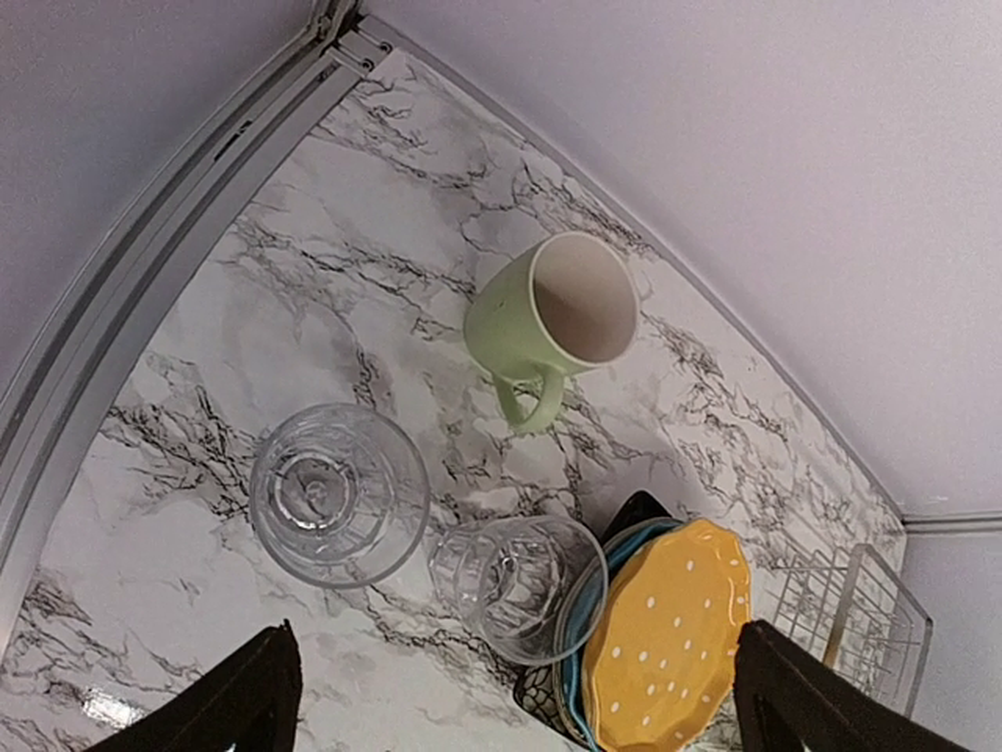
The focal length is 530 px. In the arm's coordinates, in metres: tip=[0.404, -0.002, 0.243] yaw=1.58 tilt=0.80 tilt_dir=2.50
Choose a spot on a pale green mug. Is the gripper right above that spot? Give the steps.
Pale green mug: pixel (558, 312)
Going straight down, the gripper lands at: (310, 545)
Offset right in the picture ≈ 0.150 m
Offset up in the picture ≈ 0.151 m
Picture right, in the arm's axes = (cos(yaw), sin(yaw)) = (cos(1.58), sin(1.58)) = (-0.009, 1.000)
Picture up, in the arm's axes = (-sin(yaw), cos(yaw)) = (-1.000, -0.009)
Move = offset right × picture right + offset up × picture up = 0.150 × (-0.009, 1.000) + 0.151 × (-1.000, -0.009) = (-0.152, 0.149) m
Target = tip + move = (0.404, -0.002) + (-0.152, 0.149) = (0.252, 0.147) m
Distance to move = √((-0.152)² + 0.149²) = 0.213 m
Lined up (within 0.02 m)? 0.213 ≥ 0.02, so no
